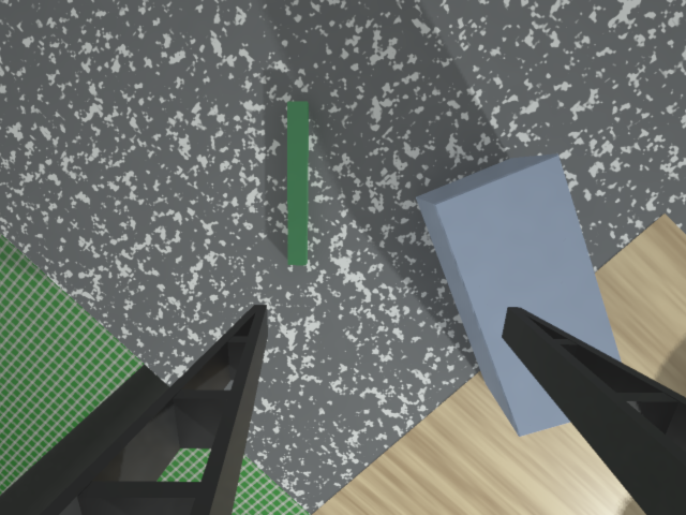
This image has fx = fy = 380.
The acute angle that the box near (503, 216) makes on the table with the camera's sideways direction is 68 deg.
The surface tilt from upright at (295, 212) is 90 deg.
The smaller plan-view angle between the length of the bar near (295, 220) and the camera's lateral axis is 88 deg.
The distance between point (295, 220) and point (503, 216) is 12 cm.
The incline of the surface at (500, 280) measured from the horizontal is 0 deg.
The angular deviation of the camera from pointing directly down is 12 deg.
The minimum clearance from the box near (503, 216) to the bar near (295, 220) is 7 cm.
